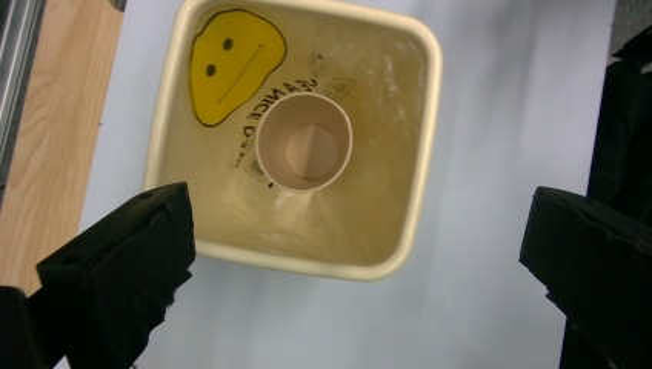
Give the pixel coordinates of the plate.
The camera can't see the plate from here.
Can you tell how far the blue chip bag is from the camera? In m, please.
There isn't a blue chip bag in this view.
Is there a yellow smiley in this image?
yes
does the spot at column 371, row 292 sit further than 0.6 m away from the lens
no
